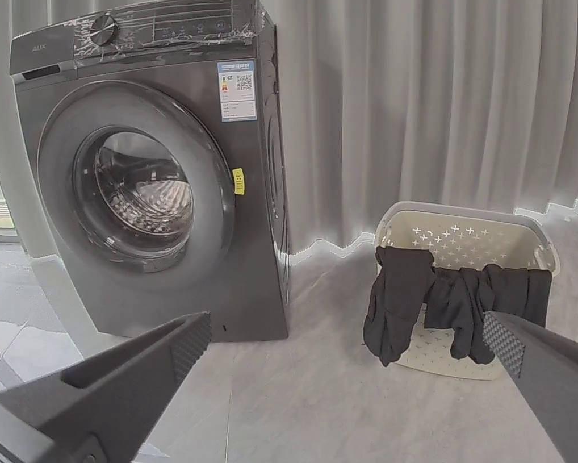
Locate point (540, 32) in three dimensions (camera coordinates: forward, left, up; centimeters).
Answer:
(70.4, -96.1, 74.2)

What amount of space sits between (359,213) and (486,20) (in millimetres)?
920

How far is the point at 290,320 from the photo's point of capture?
0.910 metres

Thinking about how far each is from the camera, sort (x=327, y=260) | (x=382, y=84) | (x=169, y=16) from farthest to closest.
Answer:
1. (x=327, y=260)
2. (x=382, y=84)
3. (x=169, y=16)

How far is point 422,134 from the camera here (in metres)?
1.003

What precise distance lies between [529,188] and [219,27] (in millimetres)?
1468

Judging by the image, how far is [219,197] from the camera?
1.866 ft

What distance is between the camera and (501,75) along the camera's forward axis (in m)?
0.820

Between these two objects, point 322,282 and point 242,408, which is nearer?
point 242,408

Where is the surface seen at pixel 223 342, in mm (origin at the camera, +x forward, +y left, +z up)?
(853, 191, -318)

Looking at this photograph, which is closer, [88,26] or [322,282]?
[88,26]

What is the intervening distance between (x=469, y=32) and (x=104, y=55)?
44.06 inches

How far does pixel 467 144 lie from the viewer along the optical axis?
3.311ft

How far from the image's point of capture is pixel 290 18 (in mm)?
766

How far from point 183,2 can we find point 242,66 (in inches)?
6.55

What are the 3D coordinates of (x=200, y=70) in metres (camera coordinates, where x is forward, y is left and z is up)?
(0.486, 0.171, 0.282)

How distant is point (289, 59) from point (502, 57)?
0.801 metres

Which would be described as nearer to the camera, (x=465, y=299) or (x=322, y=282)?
(x=465, y=299)

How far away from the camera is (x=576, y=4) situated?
0.612m

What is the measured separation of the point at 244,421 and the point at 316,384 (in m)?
0.188

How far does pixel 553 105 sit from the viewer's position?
890mm

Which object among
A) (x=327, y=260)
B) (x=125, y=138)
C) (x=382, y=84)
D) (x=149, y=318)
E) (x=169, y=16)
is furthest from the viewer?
(x=327, y=260)

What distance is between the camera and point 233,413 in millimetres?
664
